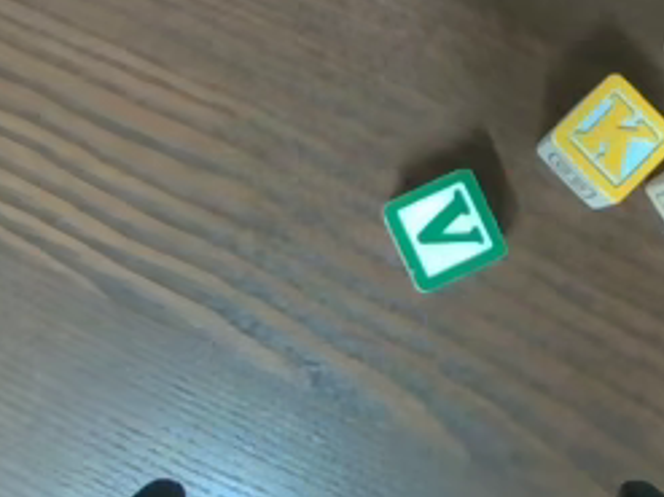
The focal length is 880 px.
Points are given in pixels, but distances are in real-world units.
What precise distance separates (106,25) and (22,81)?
0.114 ft

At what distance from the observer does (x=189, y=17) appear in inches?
12.03

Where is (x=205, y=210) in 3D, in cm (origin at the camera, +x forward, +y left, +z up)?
(30.3, 4.3, 1.3)

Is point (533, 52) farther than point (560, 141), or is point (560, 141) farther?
point (533, 52)

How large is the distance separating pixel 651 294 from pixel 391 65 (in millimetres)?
119

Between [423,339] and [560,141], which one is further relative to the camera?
[423,339]

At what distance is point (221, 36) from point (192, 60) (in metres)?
0.013

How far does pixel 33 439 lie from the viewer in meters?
0.305

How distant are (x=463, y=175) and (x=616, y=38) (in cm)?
8.2

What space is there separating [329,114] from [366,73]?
1.9cm

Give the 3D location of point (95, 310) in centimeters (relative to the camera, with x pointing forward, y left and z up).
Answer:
(30.5, 8.0, -2.1)

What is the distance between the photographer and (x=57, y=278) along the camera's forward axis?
1.004 ft

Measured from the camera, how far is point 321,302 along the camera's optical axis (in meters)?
0.300

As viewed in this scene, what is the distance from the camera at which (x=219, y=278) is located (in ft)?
0.992

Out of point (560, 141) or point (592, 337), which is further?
point (592, 337)

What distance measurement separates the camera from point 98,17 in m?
0.308

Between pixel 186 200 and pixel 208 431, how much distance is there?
79 mm

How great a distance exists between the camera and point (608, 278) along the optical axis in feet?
0.964

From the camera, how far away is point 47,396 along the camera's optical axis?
305mm

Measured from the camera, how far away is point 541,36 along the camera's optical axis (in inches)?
11.71

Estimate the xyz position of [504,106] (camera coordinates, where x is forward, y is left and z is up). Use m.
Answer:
(0.298, -0.060, 0.049)
